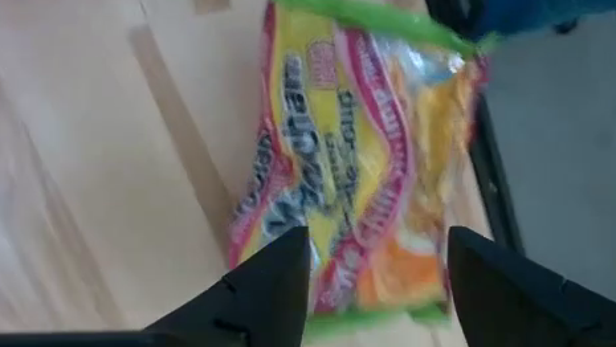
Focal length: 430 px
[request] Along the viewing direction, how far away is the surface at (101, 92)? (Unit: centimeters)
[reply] 17.1 cm.
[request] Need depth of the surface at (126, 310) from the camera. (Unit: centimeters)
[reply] 18.0 cm.
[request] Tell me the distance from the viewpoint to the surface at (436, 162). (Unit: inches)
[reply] 7.4 in.
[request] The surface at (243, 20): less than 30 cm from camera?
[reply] Yep.
